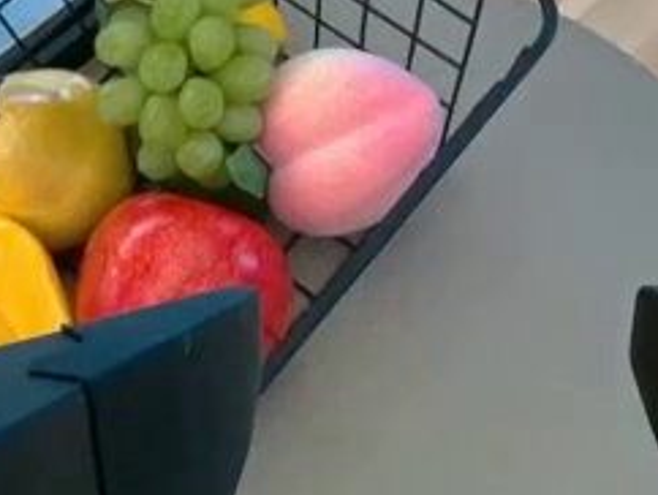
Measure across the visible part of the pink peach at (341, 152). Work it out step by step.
True size ≈ 7.6 cm
Edges: (314, 236), (374, 55)
Apparent size = √((374 - 314)² + (236 - 55)²) = 191 px
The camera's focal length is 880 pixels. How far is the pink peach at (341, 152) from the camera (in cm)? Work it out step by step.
Distance = focal length · true size / apparent size = 880 · 7.6 / 191 = 35.0 cm
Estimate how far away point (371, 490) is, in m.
0.354
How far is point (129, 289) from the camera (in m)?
0.316
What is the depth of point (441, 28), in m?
0.445
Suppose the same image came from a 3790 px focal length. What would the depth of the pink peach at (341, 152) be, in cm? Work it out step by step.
Distance = focal length · true size / apparent size = 3790 · 7.6 / 191 = 150.8 cm
